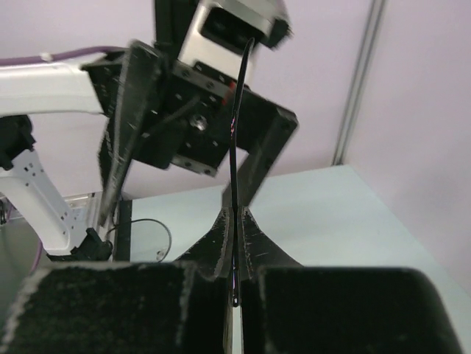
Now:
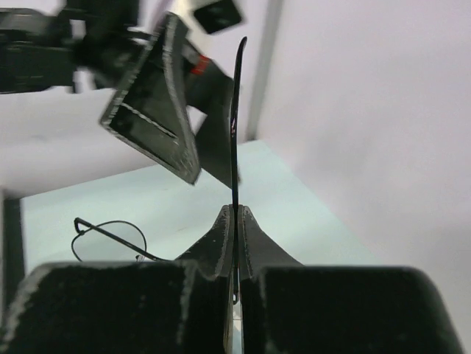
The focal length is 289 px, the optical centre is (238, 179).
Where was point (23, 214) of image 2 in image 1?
[132, 214]
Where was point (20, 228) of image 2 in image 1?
[129, 225]
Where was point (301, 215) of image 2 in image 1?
[386, 246]
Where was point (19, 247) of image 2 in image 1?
[126, 240]
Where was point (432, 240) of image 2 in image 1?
out of view
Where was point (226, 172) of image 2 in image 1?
moved
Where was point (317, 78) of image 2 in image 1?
[412, 102]
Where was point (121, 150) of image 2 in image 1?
hidden
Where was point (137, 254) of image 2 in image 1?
hidden
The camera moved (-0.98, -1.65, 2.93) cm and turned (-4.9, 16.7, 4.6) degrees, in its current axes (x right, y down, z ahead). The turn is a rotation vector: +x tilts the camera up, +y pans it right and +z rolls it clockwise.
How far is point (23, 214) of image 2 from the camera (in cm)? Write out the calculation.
Same point in image 1: (132, 214)
Lens distortion: small
With the camera's turn undone = (132, 214) rotated by (4.9, -16.7, -4.6) degrees = (26, 206)
Shift in y = 206 − 214 = -8 px, too small to triangulate
Depth ≈ 66.1 cm
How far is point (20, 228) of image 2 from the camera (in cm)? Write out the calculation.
Same point in image 1: (129, 225)
Lens distortion: small
With the camera's turn undone = (129, 225) rotated by (4.9, -16.7, -4.6) degrees = (24, 219)
Shift in y = 219 − 228 = -9 px, too small to triangulate
Depth ≈ 63.5 cm
